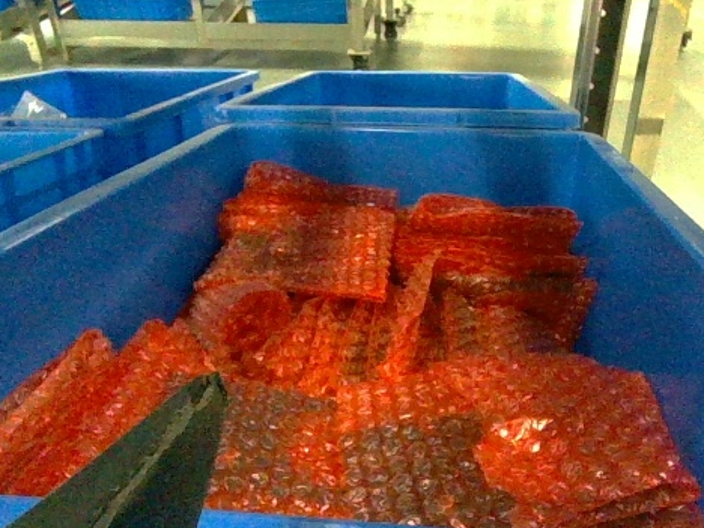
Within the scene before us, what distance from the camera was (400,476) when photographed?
0.811 feet

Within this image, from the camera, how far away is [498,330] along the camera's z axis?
403mm

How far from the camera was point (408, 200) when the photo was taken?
0.571 m

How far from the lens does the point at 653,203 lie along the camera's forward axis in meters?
0.337

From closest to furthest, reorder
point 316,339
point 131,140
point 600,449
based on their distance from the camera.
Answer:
point 600,449 → point 316,339 → point 131,140

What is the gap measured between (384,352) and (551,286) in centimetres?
16.3

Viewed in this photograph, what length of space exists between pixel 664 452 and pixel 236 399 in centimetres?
19.2

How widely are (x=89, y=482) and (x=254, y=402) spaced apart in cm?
22.4

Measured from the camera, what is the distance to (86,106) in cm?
105.2

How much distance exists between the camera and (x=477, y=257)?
455 millimetres

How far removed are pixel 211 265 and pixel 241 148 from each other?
12.8 cm

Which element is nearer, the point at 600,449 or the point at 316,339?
the point at 600,449

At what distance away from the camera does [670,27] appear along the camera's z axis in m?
0.709

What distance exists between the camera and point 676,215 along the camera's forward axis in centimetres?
31.7

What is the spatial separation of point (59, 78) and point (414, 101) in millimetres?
582

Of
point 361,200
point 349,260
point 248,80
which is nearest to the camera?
point 349,260

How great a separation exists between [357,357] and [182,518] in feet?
0.891

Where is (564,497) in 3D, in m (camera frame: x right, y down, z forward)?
(0.082, 0.090, 0.227)

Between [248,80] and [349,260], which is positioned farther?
[248,80]

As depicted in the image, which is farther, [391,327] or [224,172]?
[224,172]

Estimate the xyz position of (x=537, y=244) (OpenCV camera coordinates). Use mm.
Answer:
(147, -15, 469)

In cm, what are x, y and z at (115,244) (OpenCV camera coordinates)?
(-14.2, -1.2, 37.9)

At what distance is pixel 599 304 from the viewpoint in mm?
422
